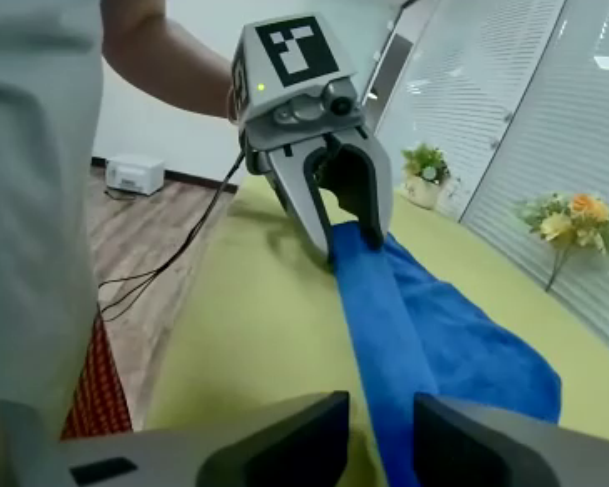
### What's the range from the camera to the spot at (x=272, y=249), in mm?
230mm.

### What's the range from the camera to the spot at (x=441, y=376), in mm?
134mm.

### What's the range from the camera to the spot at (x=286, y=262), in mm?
217mm.

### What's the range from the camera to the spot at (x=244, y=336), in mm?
138mm.

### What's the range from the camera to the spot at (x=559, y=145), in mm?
389mm.

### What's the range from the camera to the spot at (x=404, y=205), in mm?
598mm.

